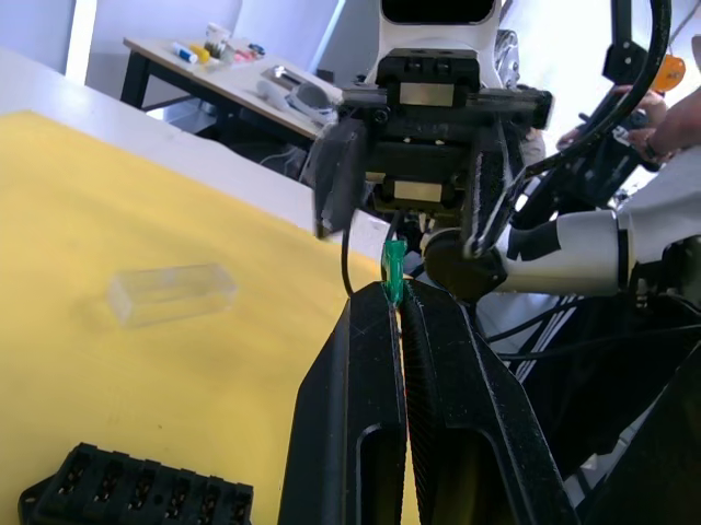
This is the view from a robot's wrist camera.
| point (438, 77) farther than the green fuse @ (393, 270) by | 7.6 centimetres. |
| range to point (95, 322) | 30.2 centimetres. |
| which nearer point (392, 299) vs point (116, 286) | Point (392, 299). |
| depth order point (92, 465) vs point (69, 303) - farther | Point (69, 303). |
